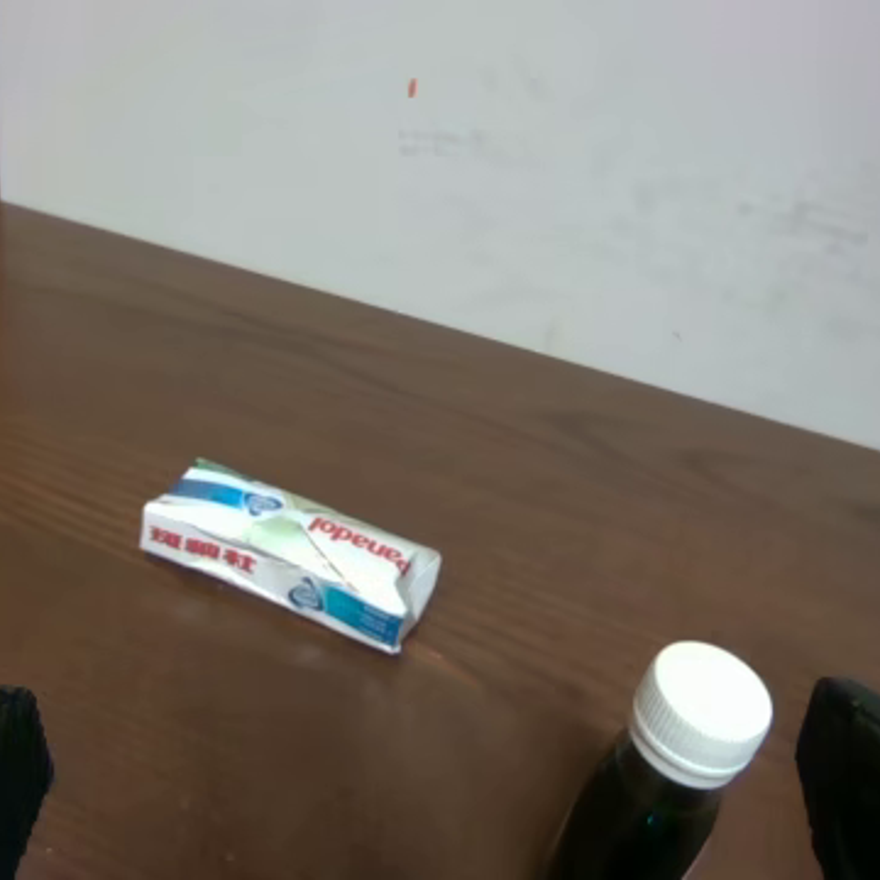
### Operator check: the white Panadol packet seen at column 289, row 556 left or right of TCP?
left

### Robot self-check: advance 3 cm in gripper direction; still short of the white cap seen at column 697, row 712?
yes

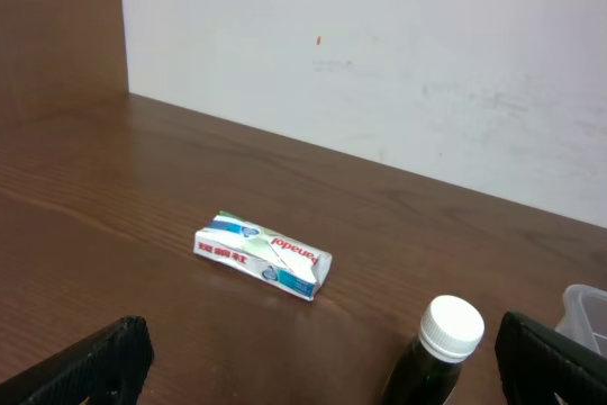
### Operator check: the white cap seen at column 438, row 354 left or right of TCP?
right

### Robot self-check: advance 14 cm in gripper direction; still short of the white cap seen at column 438, row 354?
no

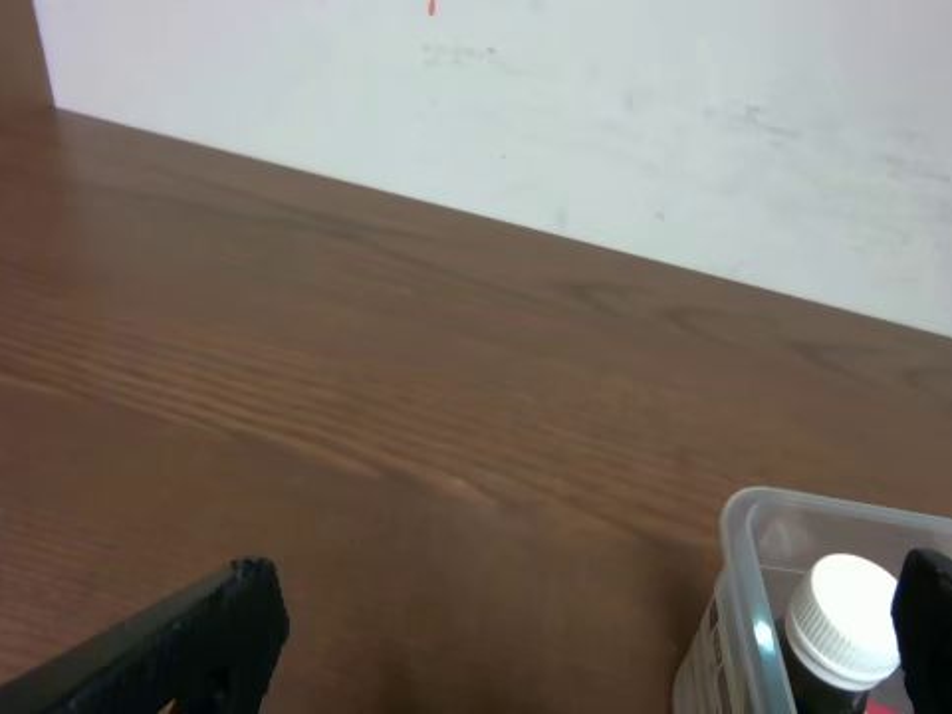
### Operator check: the bottle cap seen at column 847, row 613 left or right of TCP?
right

### Robot self-check: advance 2.9 cm in gripper direction; still short of the bottle cap seen at column 847, row 613?
yes

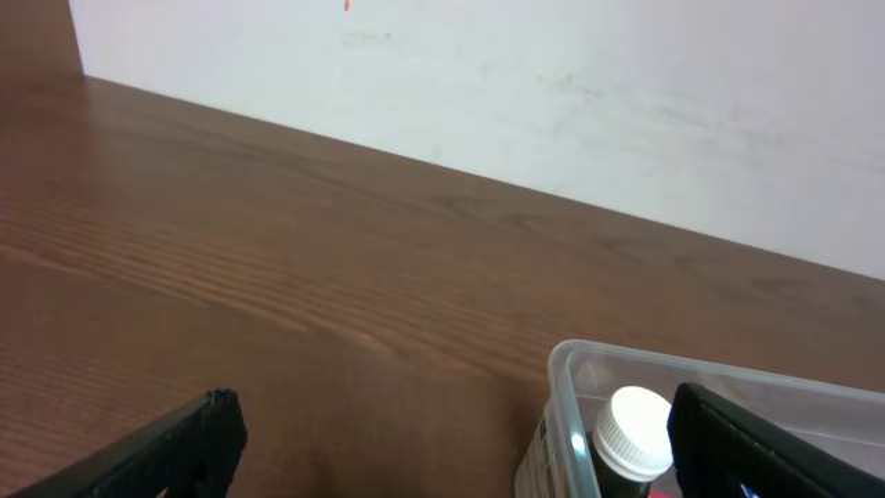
### Operator check: the bottle cap seen at column 639, row 425 left or right of TCP?
right

### Robot self-check: advance 2 cm in gripper direction; still short of the bottle cap seen at column 639, row 425?
yes

